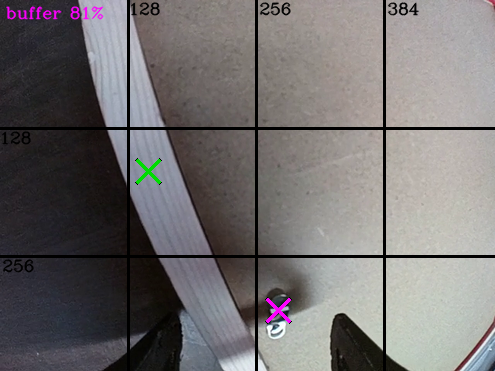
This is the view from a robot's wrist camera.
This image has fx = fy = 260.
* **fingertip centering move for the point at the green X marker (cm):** left 3; up 6
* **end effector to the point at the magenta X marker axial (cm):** 2
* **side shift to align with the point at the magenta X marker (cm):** right 1
